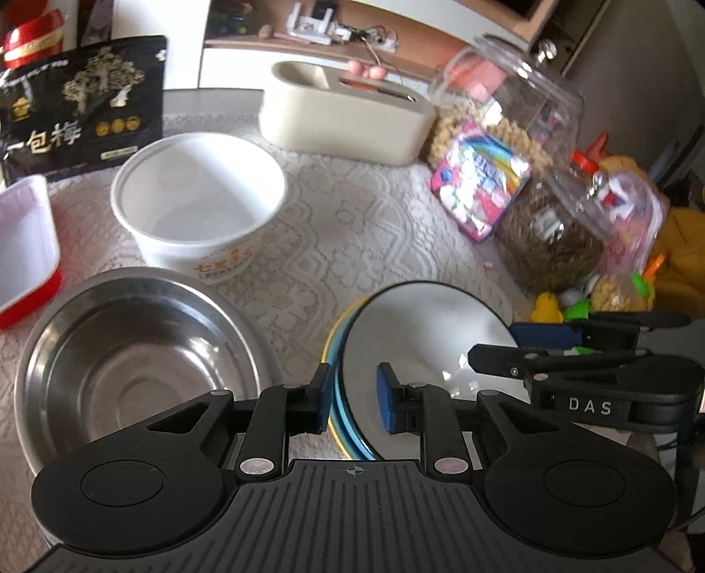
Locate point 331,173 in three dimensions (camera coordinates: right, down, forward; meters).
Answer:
(-0.033, -0.155, 0.413)

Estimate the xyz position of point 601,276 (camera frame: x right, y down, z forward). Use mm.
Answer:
(317, -19, 340)

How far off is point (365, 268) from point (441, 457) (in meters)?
0.280

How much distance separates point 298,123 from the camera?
0.373 metres

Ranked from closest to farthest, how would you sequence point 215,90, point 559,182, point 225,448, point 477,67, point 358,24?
point 225,448
point 559,182
point 477,67
point 215,90
point 358,24

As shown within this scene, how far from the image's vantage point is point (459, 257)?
0.393m

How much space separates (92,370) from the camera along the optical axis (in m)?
0.175

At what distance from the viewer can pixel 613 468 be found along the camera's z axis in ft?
0.153

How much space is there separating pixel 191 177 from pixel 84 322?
0.175 meters

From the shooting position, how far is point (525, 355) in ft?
0.530

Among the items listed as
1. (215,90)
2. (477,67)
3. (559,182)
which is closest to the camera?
(559,182)

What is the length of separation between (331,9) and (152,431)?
1.940 metres

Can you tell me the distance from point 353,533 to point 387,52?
2099mm

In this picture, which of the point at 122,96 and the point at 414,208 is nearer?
the point at 122,96

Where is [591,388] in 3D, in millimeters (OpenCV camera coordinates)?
(97, 40, 107)

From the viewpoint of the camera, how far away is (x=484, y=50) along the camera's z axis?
1.212 feet

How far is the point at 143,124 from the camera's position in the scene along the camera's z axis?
285 mm

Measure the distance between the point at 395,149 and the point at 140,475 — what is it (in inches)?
18.24

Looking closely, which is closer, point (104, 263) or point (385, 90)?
point (104, 263)

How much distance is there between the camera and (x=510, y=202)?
15.39 inches

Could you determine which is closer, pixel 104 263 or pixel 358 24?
pixel 104 263

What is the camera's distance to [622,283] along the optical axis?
302 millimetres

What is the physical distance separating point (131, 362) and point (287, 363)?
12.3cm
